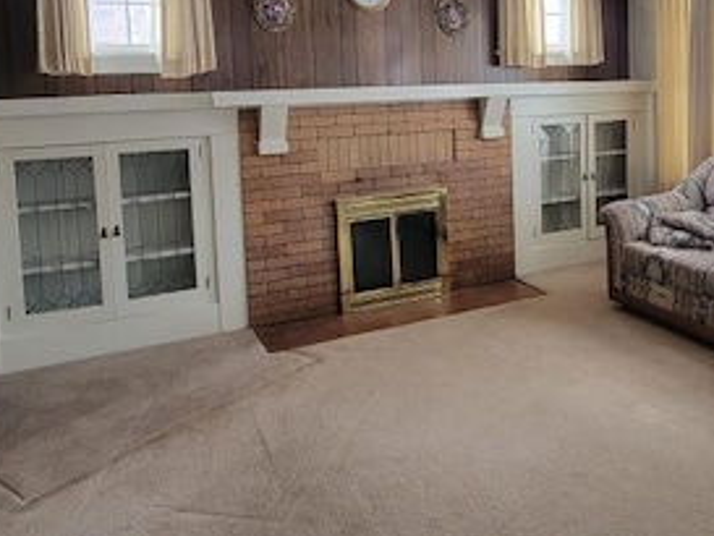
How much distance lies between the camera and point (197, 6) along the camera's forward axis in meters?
3.88

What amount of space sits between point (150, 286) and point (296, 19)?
1713mm

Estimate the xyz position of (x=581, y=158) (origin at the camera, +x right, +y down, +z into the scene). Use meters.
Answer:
(1.64, -0.80, 4.96)

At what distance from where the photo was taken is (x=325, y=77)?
435cm

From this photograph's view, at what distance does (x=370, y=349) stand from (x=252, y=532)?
4.89 feet

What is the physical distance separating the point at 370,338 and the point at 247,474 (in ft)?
4.38

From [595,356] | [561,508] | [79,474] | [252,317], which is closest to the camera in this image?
[561,508]

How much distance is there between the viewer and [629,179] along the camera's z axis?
5129 millimetres

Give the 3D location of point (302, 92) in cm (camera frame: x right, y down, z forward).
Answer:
(-29, -99, 396)

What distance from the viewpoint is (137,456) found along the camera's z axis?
295 centimetres

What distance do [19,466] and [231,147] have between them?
180 cm

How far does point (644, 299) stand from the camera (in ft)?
12.3

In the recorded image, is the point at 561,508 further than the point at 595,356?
No

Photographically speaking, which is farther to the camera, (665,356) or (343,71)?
(343,71)

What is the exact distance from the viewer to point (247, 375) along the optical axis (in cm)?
361

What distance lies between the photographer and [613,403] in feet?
9.66

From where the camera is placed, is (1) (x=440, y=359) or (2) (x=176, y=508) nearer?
(2) (x=176, y=508)

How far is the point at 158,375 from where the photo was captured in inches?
146

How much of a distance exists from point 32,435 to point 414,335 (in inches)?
68.5

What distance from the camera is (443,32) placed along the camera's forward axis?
4548 mm

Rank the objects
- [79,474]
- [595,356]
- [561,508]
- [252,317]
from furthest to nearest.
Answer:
[252,317]
[595,356]
[79,474]
[561,508]

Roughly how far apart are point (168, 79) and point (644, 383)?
2.92 meters

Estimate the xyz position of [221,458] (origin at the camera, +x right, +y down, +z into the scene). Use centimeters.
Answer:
(-46, 65, 286)
